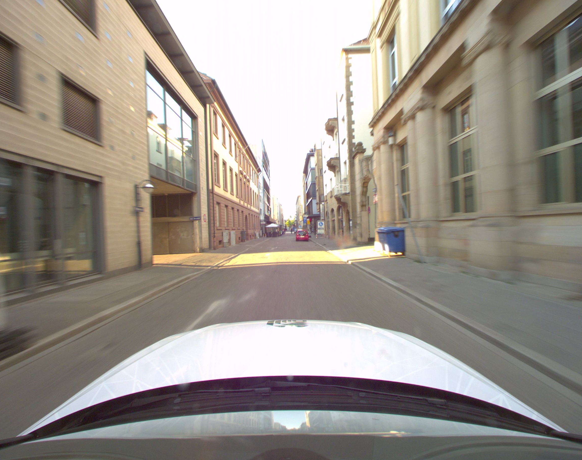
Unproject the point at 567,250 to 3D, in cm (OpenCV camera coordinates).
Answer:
(529, 39, 486)

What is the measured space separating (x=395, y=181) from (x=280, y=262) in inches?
281

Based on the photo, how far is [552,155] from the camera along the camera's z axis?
18.8 ft

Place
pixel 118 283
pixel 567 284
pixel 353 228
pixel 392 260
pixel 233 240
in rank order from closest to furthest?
pixel 567 284 → pixel 118 283 → pixel 392 260 → pixel 353 228 → pixel 233 240

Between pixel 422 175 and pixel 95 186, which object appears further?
pixel 422 175

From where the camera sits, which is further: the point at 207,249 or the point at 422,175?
the point at 207,249

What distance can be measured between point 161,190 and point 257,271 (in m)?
10.5

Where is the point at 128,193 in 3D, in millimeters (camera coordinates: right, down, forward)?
(-6368, -1409, 9351)

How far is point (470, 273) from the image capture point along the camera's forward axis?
268 inches

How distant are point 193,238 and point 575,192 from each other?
17.6m

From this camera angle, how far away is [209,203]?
1918cm

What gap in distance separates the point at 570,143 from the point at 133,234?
42.3ft

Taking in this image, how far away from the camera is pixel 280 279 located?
25.1ft

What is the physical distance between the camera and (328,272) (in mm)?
8645

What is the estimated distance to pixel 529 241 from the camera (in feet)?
18.5

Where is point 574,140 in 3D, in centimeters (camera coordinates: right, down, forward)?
(565, -177, 503)

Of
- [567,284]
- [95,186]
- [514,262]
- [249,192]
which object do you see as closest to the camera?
[567,284]

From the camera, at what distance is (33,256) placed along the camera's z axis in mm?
6217

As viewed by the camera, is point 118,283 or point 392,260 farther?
point 392,260

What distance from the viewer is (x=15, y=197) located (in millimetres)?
7689

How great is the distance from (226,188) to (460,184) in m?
20.5

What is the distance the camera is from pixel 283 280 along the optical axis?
23.8 ft

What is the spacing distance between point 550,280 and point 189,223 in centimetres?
1745
